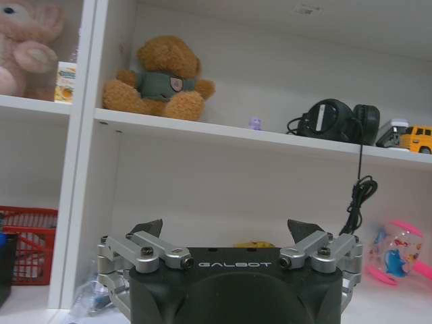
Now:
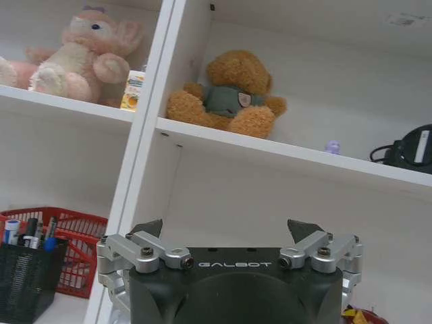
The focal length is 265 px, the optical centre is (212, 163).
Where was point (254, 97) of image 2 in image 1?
[185, 81]
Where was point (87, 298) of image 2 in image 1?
[46, 284]
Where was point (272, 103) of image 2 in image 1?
[202, 86]
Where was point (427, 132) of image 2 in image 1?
[324, 106]
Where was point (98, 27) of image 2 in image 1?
[12, 11]
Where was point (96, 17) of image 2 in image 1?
[9, 1]
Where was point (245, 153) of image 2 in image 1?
[181, 134]
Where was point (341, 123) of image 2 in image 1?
[263, 99]
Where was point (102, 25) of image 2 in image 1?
[17, 9]
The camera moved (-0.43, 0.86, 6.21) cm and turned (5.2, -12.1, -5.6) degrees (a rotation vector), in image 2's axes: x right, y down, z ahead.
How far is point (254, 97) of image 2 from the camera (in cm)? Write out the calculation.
Match in image 1: (185, 81)
Lens distortion: small
Without the rotation = (185, 81) rotated by (-5.2, 12.1, 5.6) degrees = (248, 107)
Parallax in y = 107 − 97 = 10 px
Pixels from centre = 107 − 163 = -56 px
Depth = (focal length × move down − pixels from centre × move ahead) / parallax = (265 × 0.86 − (-56) × 6.21) / 10 = (227.9 − (-347.76)) / 10 = 575.66 / 10 = 57.6 cm
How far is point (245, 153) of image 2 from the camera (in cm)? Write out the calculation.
Match in image 1: (181, 134)
Lens distortion: small
Without the rotation = (181, 134) rotated by (-5.2, 12.1, 5.6) degrees = (239, 158)
Parallax in x = 239 − 245 = -6 px, too small to triangulate
Estimated depth ≈ 48.3 cm
